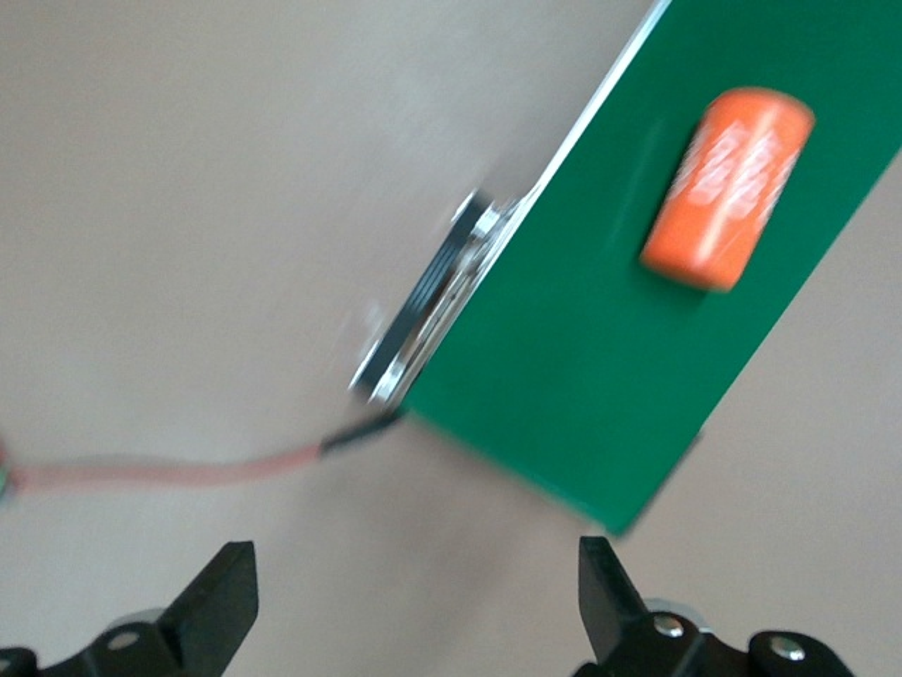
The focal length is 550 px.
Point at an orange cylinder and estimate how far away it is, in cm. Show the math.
Pixel: (753, 133)
Edge pixels: (681, 163), (772, 207)
Span in the image = sqrt((772 - 681)^2 + (207 - 163)^2) = 101 px
Real span: about 4.8 cm
Depth = focal length * real span / span in the image = 550 * 4.8 / 101 = 26.1 cm
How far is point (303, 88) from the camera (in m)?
0.32
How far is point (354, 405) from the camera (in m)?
0.35
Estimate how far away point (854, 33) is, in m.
0.27
